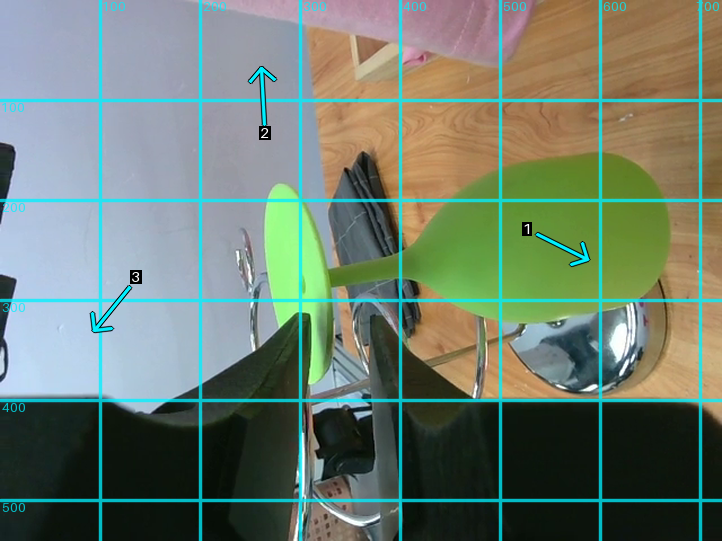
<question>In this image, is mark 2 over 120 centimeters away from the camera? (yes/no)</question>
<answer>no</answer>
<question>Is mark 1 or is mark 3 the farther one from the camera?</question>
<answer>Mark 3 is the more distant one.</answer>
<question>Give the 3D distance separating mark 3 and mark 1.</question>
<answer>Best guess: 80.4 centimeters.</answer>
